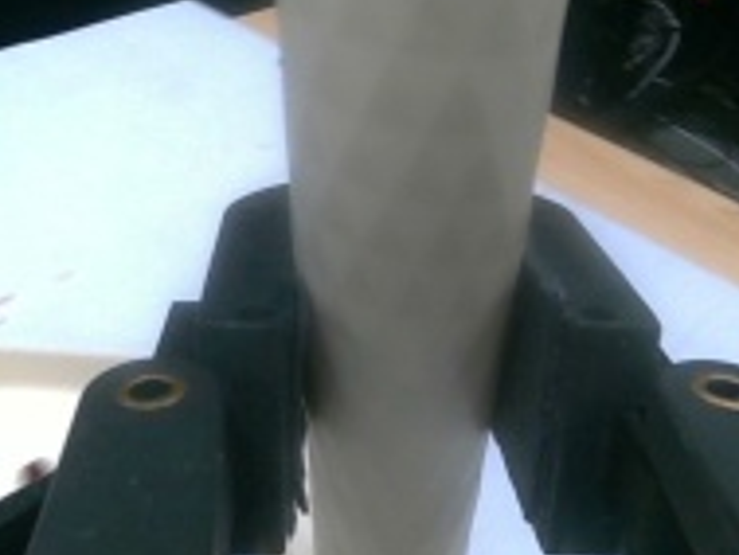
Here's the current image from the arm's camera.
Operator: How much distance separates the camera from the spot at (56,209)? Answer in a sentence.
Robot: The camera is separated from the spot at (56,209) by 0.343 m.
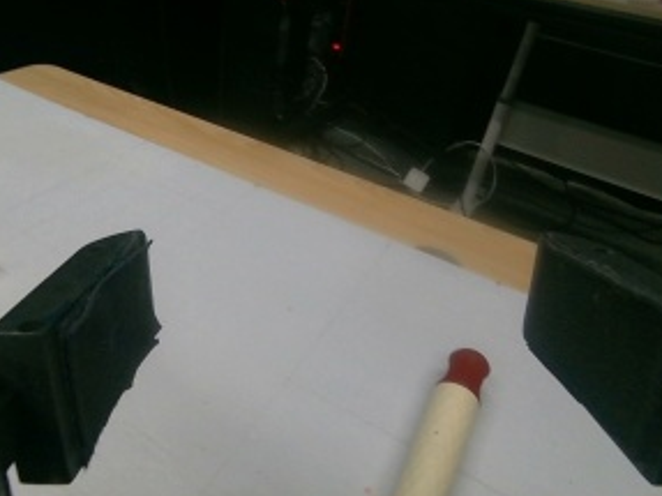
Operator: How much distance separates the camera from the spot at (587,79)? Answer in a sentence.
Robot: The camera is separated from the spot at (587,79) by 1.396 m.
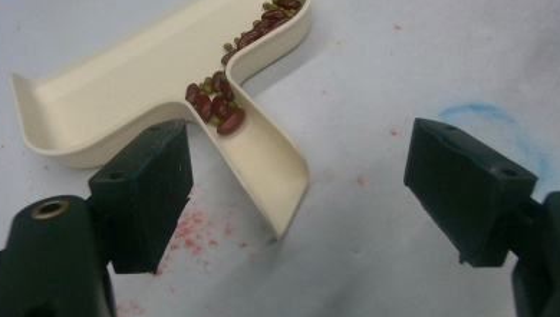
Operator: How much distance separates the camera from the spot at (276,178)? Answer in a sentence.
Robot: The camera is separated from the spot at (276,178) by 0.141 m.
